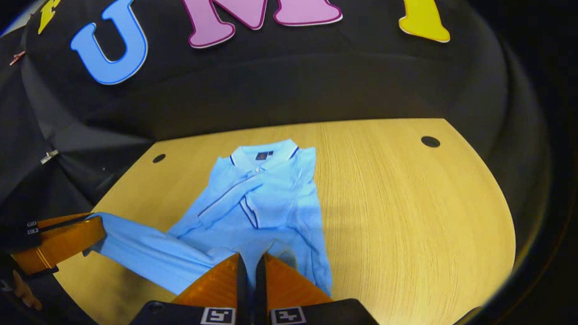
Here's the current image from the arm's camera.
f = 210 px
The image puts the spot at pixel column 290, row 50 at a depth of 40.2 centimeters.
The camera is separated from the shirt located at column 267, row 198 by 37.1 centimeters.
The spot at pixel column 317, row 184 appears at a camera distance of 39.2 centimeters.
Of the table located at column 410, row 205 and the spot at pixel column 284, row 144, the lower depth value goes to the table located at column 410, row 205.
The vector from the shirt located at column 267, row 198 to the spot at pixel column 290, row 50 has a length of 37.5 centimeters.
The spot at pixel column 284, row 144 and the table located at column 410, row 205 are 33.7 centimeters apart.
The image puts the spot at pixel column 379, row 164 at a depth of 40.6 centimeters.
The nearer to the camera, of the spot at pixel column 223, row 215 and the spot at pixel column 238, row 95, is the spot at pixel column 223, row 215.
